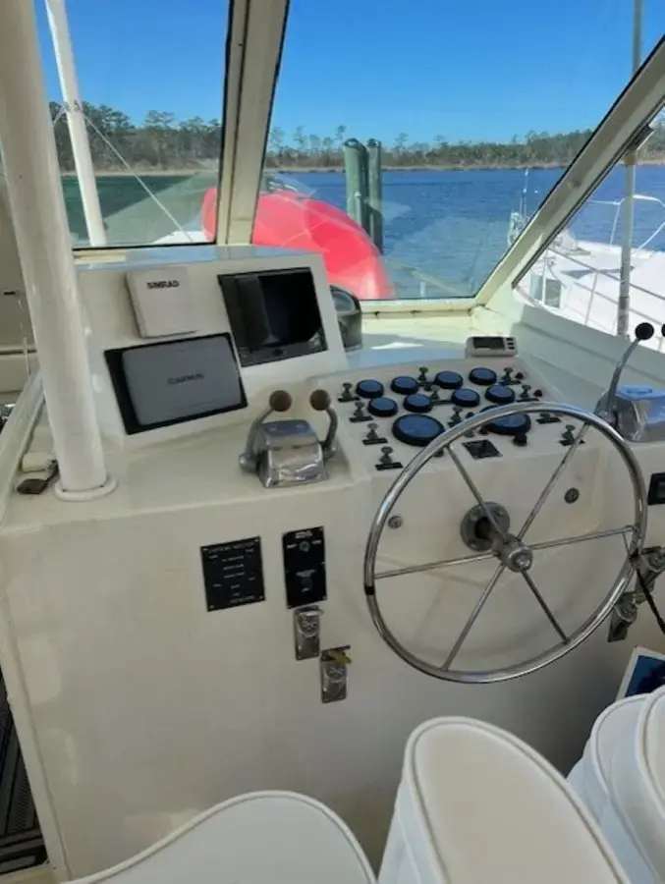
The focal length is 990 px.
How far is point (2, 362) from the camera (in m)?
3.03
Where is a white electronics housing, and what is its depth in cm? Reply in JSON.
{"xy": [202, 334], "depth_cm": 215.3}
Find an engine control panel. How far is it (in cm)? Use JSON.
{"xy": [444, 407], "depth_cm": 218.7}
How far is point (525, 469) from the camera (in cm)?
201.0
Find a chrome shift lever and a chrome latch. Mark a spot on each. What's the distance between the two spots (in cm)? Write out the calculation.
Chrome shift lever: at (611, 393), depth ≈ 210.3 cm
Chrome latch: at (334, 674), depth ≈ 199.8 cm
Difference in the image plane ≈ 81.9 cm
Depth difference = 210.3 − 199.8 = 10.5 cm
Straight-line distance = √(difference in the image plane² + depth difference²) = √(81.9² + 10.5²) = 82.6 cm
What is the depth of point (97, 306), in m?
2.05
